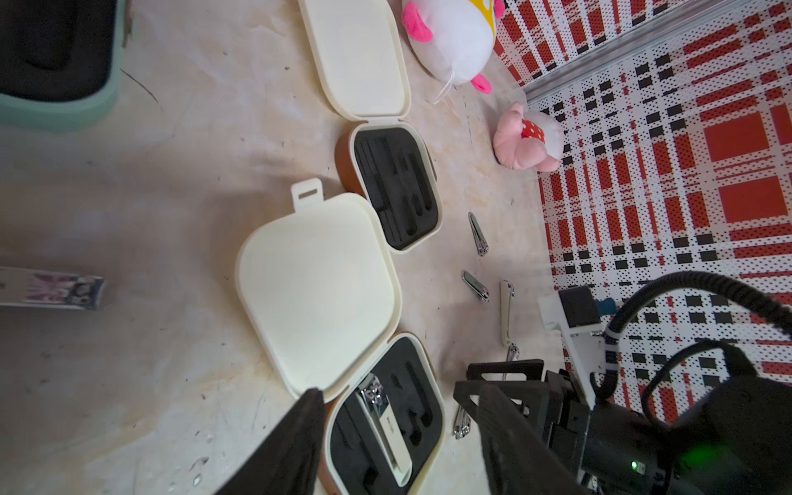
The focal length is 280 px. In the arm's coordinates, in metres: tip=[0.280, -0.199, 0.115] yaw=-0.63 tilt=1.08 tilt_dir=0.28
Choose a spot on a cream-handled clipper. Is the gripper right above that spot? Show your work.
Cream-handled clipper: at (385, 429)
Where the gripper would land: (283, 379)
Error right in the image ≈ 0.081 m
Error up in the image ≈ -0.039 m
Image right, in the arm's axes = (cos(yaw), sin(yaw)) = (cos(-0.63), sin(-0.63)) = (0.808, -0.589)
Image up, in the arm's axes = (-sin(yaw), cos(yaw)) = (0.589, 0.808)
Move = error right * image right + error up * image up = 0.081 * (0.808, -0.589) + (-0.039) * (0.589, 0.808) = (0.042, -0.079) m
Goal = tip + move = (0.280, -0.199) + (0.042, -0.079) = (0.322, -0.278) m
Distance to move = sqrt(0.042^2 + (-0.079)^2) = 0.089 m
Lined up (within 0.02 m)? 0.089 >= 0.02, so no
